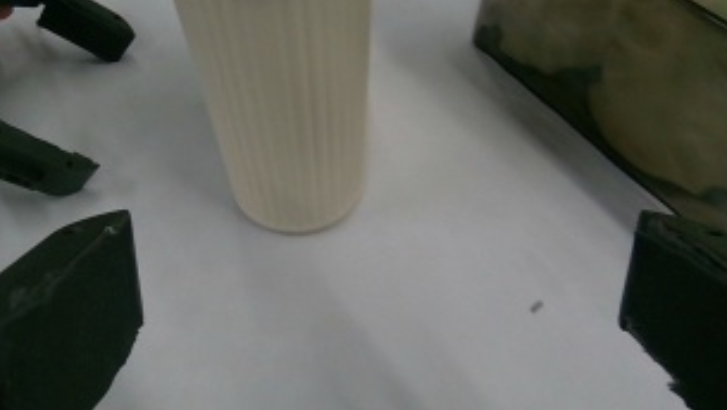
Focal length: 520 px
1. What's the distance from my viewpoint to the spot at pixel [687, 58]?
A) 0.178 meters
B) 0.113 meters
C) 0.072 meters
A) 0.178 meters
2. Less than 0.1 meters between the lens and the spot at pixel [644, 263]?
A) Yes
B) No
A) Yes
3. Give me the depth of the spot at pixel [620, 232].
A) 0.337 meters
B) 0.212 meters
B) 0.212 meters
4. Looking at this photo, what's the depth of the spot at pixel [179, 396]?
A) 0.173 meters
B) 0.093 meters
A) 0.173 meters
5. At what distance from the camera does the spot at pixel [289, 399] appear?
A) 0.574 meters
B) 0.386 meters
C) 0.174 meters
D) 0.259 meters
C) 0.174 meters
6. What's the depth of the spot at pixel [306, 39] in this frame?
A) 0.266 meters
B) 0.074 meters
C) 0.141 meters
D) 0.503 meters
C) 0.141 meters
